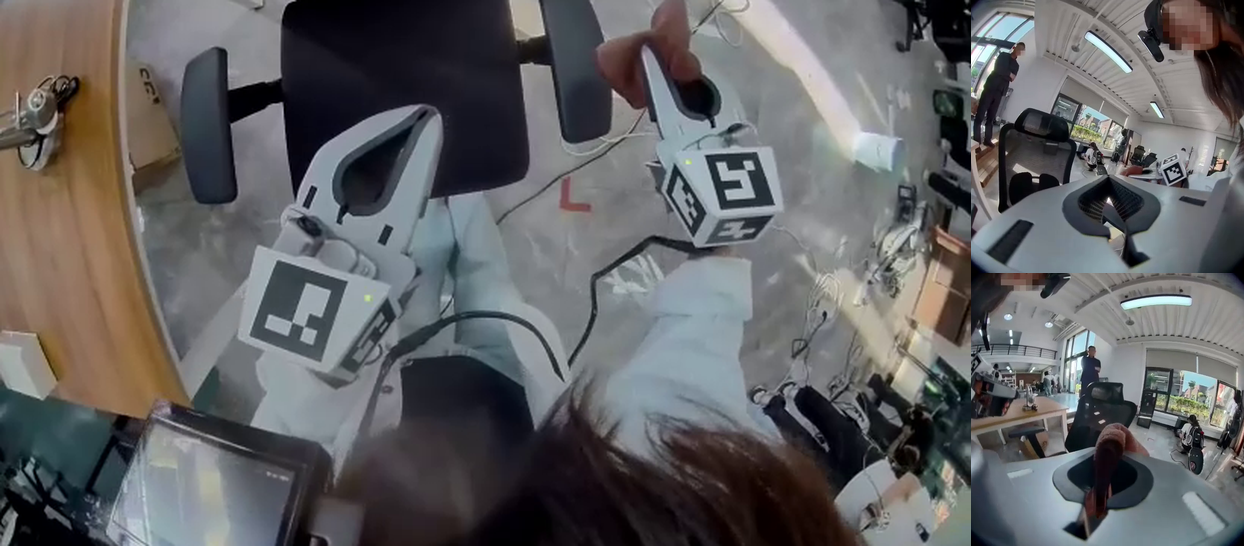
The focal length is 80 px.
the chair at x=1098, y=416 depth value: 0.62m
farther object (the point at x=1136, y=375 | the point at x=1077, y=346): the point at x=1077, y=346
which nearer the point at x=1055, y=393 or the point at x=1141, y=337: the point at x=1141, y=337
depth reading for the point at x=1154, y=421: 2.52m
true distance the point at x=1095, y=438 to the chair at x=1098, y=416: 0.16m
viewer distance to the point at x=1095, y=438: 0.57m
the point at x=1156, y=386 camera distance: 2.60m
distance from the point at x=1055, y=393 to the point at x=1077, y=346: 3.47m
